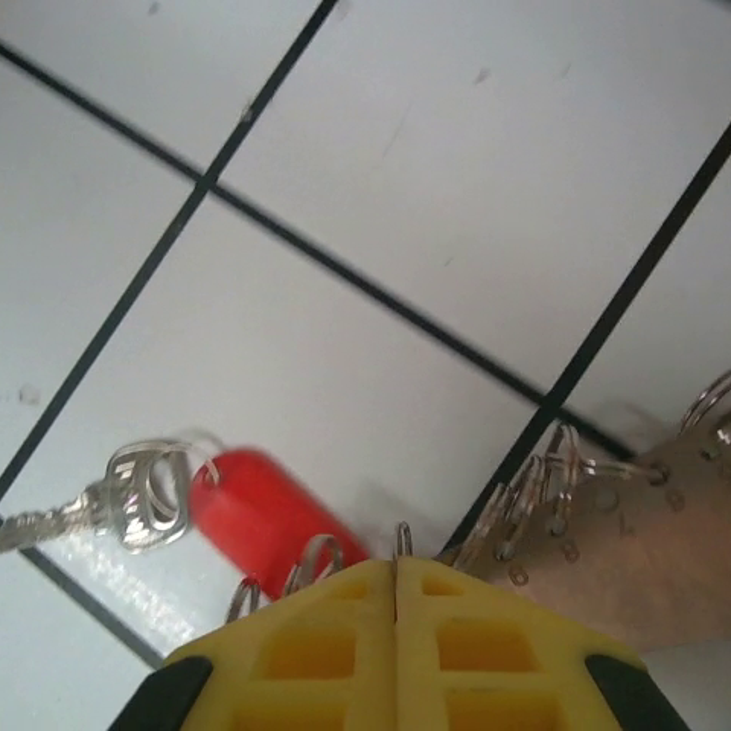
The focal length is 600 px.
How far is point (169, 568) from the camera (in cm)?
14.1
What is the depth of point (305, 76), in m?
0.149
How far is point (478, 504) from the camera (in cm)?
13.2
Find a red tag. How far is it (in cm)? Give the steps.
Pixel: (258, 513)
Endpoints: (235, 563), (305, 491)
Apparent span = √((305 − 235)² + (563 − 491)²) = 100 px
Physical span ≈ 2.3 cm
Distance from the camera = focal length × physical span / apparent span = 600 × 2.3 / 100 = 13.8 cm
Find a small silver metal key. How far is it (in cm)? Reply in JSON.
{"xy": [133, 503], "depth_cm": 14.4}
